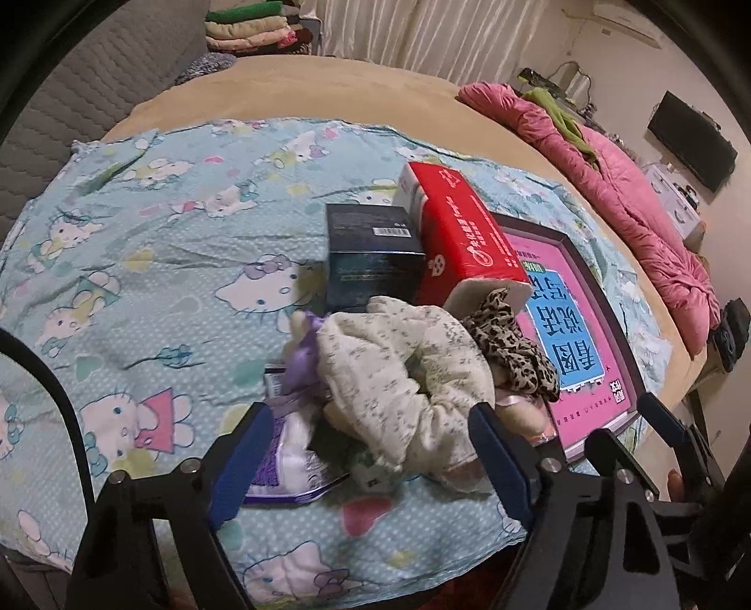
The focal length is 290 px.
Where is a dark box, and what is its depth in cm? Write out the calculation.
Location: (376, 255)
Opposite edges: (328, 257), (424, 257)
Size in pixels = 424 - 328 = 96 px
True size ≈ 7.2 cm
Distance from the camera = focal length * true size / size in pixels = 290 * 7.2 / 96 = 21.8 cm
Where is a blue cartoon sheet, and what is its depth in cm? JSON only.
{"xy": [157, 272], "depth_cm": 21.9}
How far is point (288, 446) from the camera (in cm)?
14.8
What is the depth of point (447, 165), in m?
0.443
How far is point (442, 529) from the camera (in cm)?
16.8
